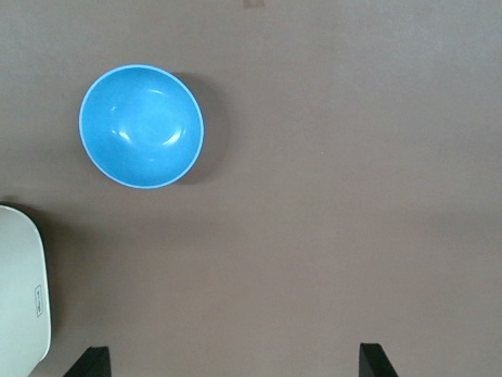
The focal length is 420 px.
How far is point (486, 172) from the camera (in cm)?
53.7
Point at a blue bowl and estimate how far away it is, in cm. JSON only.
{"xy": [141, 126], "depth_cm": 49.7}
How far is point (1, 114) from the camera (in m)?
0.51
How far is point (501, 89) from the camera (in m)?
0.51
